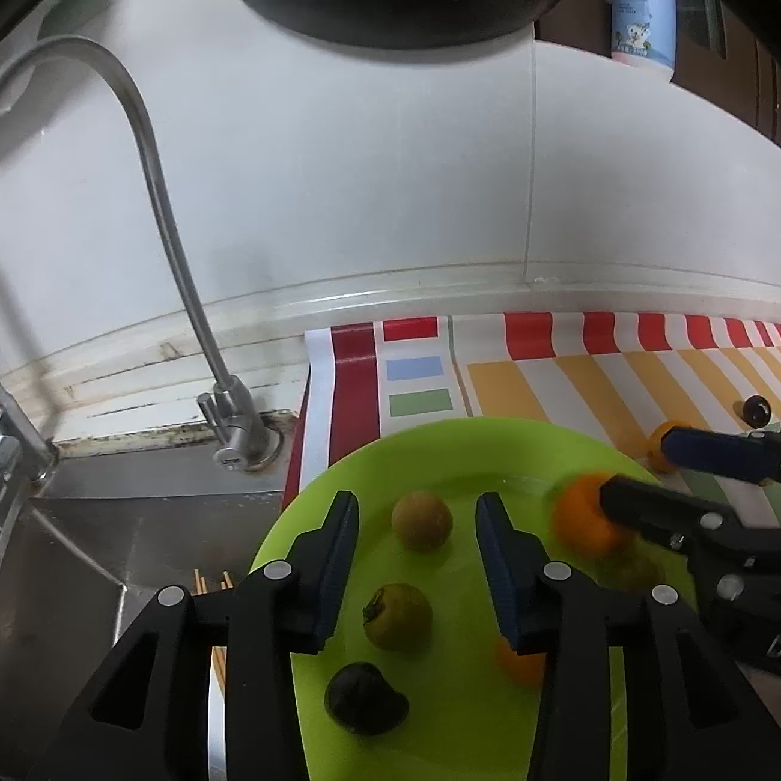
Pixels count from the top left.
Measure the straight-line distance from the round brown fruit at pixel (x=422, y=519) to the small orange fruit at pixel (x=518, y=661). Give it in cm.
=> 7.4
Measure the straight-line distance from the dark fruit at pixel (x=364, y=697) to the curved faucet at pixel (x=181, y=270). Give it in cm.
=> 20.2
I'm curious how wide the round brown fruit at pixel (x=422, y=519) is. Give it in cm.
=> 2.7
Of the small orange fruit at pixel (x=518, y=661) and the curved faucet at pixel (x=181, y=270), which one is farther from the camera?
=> curved faucet
